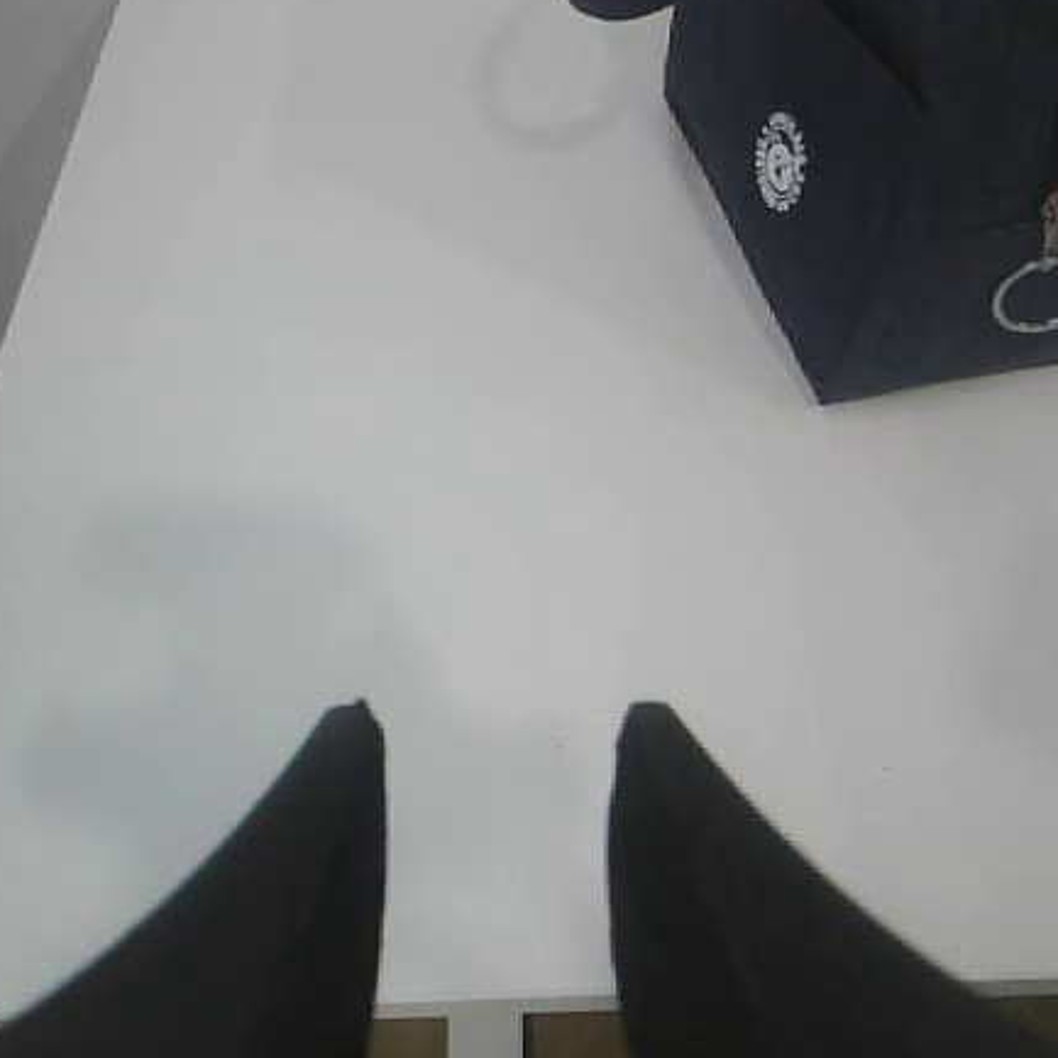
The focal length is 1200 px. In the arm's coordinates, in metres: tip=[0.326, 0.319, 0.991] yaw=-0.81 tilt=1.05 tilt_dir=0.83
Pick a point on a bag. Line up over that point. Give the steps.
Bag: pixel (934, 147)
Where the gripper would land: below the image
Error right in the image ≈ 0.117 m
Error up in the image ≈ 0.245 m
Image right, in the arm's axes = (cos(yaw), sin(yaw)) = (cos(-0.81), sin(-0.81)) = (0.689, -0.724)
Image up, in the arm's axes = (-sin(yaw), cos(yaw)) = (0.724, 0.689)
Move = error right × image right + error up × image up = 0.117 × (0.689, -0.724) + 0.245 × (0.724, 0.689) = (0.258, 0.084) m
New position = tip + move = (0.326, 0.319) + (0.258, 0.084) = (0.584, 0.403) m
Length of the move = √(0.258² + 0.084²) = 0.271 m
Lined up before moving (within 0.02 m)? 0.271 ≥ 0.02, so no
